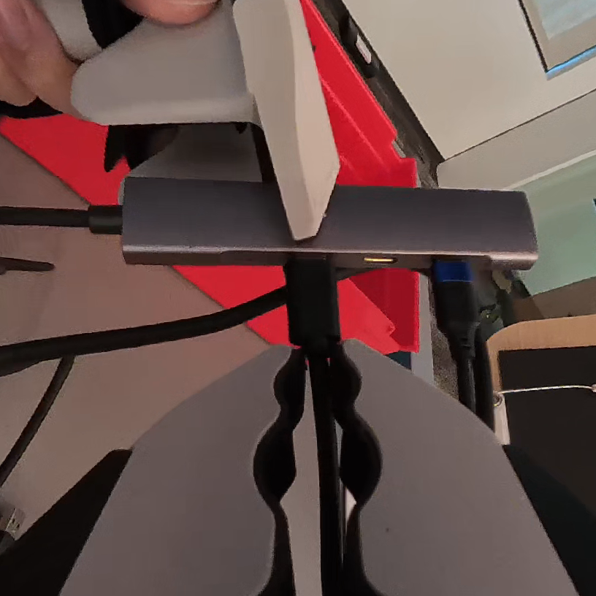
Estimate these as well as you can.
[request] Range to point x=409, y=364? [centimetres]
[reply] 66.5 centimetres
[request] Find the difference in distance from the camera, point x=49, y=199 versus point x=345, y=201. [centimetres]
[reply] 18.5 centimetres
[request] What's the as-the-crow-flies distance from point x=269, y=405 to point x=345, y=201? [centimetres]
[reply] 6.8 centimetres
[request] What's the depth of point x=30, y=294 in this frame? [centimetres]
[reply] 30.8 centimetres
